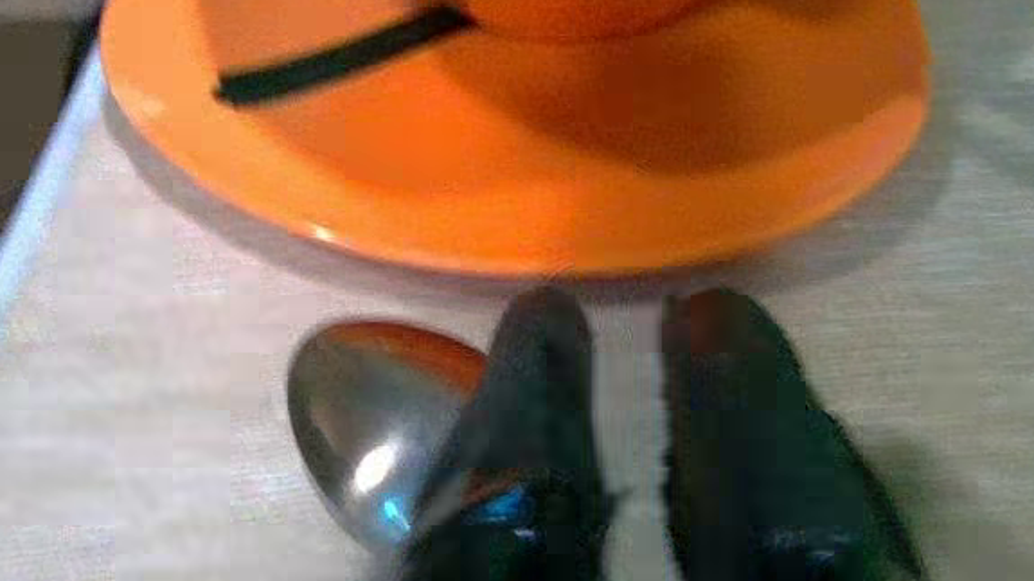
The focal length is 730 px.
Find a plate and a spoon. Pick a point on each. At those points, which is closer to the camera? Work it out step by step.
Plate: pixel (768, 150), depth ≈ 17.3 cm
Spoon: pixel (378, 391), depth ≈ 15.1 cm
Compare the depths: 15.1 < 17.3
Answer: spoon
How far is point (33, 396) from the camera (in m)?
0.158
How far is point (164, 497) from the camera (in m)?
0.143
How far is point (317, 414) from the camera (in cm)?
14.9
